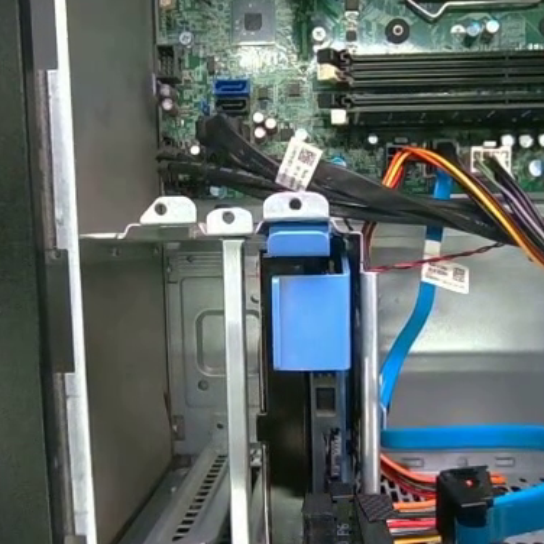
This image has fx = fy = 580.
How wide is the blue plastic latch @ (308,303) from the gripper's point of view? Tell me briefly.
roughly 21 millimetres

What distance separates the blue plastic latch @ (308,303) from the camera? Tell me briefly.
Approximately 155 millimetres.

